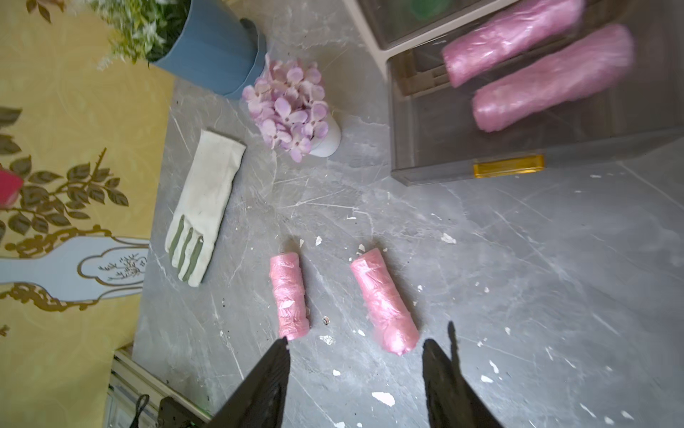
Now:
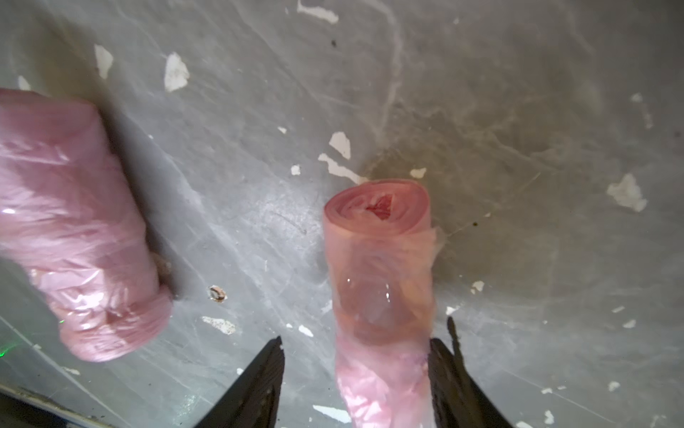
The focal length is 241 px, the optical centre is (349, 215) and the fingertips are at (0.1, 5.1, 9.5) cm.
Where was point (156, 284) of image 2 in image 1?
[306, 313]
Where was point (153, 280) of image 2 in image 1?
[305, 311]
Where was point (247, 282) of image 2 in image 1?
[337, 310]
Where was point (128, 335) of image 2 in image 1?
[297, 328]
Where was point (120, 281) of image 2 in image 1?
[298, 307]
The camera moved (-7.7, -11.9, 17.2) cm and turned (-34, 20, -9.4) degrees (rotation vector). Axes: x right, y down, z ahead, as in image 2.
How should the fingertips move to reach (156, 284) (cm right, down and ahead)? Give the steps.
Match in image 1: (306, 313)
Lens distortion: small, but non-square pixels can throw off triangulation
Depth ≈ 11.8 cm
Right of the camera ≈ -9.5 cm
Down from the camera ≈ 3.1 cm
Offset = (right, down, depth) - fingertips = (-9.5, 3.1, 11.8) - (0.1, 5.1, 9.5) = (-9.6, -2.0, 2.3) cm
If I closed now, would that point be between the fingertips? no
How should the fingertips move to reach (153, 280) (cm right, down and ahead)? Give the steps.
Match in image 1: (305, 311)
Lens distortion: small, but non-square pixels can throw off triangulation
Depth ≈ 11.5 cm
Right of the camera ≈ -9.4 cm
Down from the camera ≈ 2.9 cm
Offset = (right, down, depth) - fingertips = (-9.4, 2.9, 11.5) - (0.1, 5.1, 9.5) = (-9.5, -2.2, 2.0) cm
If I closed now, would that point be between the fingertips? no
